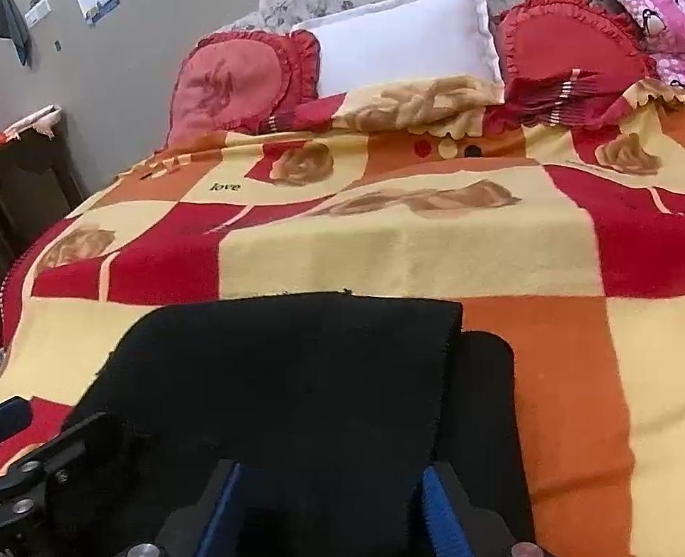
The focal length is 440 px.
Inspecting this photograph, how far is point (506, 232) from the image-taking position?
0.236 m

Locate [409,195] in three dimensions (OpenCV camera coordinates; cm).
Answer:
(6.4, -8.2, 41.9)

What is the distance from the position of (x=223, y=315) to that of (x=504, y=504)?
0.478 ft

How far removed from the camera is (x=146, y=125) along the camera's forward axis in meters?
1.452

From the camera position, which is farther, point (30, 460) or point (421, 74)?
point (421, 74)

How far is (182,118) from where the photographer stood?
0.885 m

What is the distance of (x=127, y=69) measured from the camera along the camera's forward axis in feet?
4.367

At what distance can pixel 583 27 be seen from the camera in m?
0.587

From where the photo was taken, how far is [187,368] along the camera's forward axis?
18.1 centimetres

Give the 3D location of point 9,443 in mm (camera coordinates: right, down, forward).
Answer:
(-266, 118, 254)

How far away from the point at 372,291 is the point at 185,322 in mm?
107

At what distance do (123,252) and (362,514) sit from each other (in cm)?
31.3

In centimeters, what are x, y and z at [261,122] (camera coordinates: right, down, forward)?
(-14.6, -29.6, 77.0)

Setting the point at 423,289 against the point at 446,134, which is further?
the point at 446,134

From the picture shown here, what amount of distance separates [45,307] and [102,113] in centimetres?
146.1

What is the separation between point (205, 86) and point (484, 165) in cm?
63.8

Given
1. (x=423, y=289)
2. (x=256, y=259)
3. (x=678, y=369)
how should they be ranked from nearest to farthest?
(x=678, y=369) < (x=423, y=289) < (x=256, y=259)

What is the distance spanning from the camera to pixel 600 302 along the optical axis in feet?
0.688

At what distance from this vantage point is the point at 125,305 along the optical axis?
323 mm

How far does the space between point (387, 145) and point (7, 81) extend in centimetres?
192.1

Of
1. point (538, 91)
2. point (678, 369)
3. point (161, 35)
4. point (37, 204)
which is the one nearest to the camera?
point (678, 369)

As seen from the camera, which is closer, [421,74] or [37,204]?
[421,74]

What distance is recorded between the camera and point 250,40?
0.802 m
